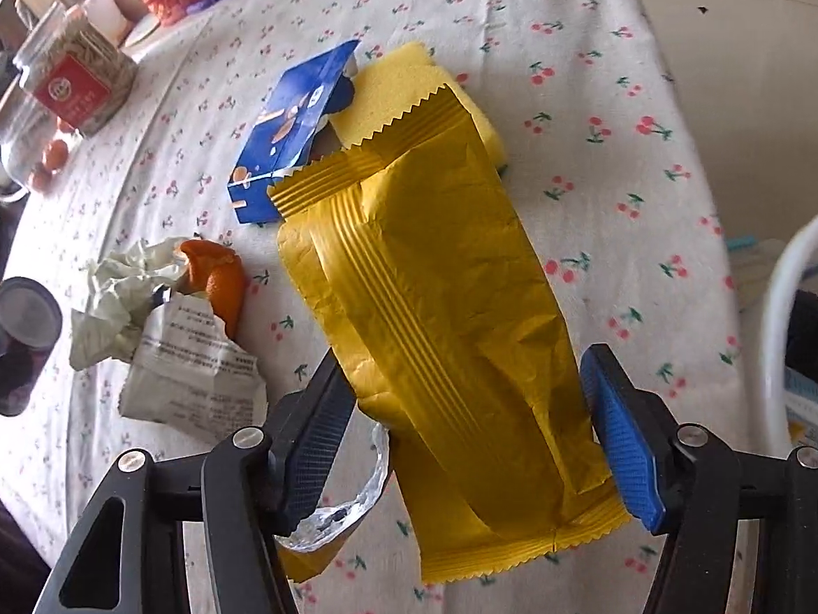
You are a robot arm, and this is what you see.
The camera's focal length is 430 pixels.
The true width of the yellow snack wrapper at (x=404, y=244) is two inches.
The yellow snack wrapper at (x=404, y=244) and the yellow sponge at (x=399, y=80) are five inches apart.
